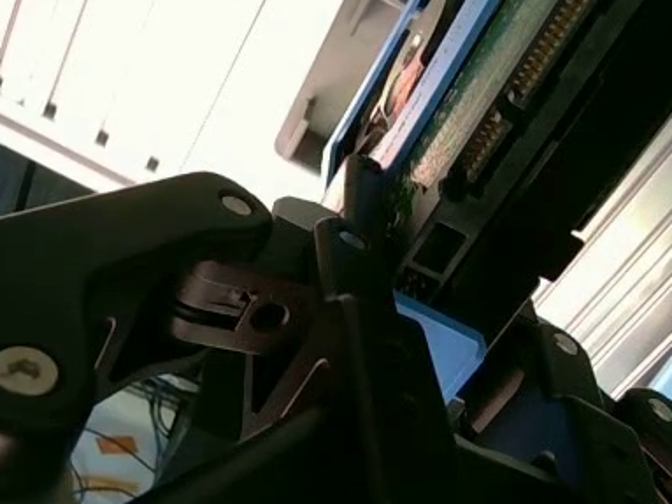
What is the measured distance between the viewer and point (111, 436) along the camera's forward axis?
5.236ft

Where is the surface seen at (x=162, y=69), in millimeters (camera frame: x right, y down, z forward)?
(-120, -127, 494)

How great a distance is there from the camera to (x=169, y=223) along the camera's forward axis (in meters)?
0.101

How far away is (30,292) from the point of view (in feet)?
0.264

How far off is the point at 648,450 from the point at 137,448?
5.359 feet

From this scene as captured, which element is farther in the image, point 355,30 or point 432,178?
point 355,30

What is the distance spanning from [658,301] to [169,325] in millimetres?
535

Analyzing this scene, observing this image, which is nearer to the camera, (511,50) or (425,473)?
(425,473)

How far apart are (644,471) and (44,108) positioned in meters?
0.507

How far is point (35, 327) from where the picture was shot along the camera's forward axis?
0.076 metres

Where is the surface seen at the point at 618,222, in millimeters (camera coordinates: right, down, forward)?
(218, -23, 525)

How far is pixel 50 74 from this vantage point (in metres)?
0.501

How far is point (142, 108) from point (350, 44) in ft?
0.515

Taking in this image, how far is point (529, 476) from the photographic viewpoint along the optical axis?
9.0 centimetres

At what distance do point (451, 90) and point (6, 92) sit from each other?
17.96 inches

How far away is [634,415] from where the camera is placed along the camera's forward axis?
0.116 meters

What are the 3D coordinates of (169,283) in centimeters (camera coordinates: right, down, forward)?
(-2.5, 0.5, 10.4)

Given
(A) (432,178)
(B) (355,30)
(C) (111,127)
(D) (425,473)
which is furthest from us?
(C) (111,127)

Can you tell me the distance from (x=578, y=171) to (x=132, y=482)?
5.661 ft

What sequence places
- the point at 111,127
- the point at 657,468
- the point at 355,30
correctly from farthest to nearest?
the point at 111,127 > the point at 355,30 > the point at 657,468

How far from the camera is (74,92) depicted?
0.506 m

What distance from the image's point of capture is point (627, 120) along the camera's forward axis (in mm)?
114

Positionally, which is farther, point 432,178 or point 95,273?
point 432,178
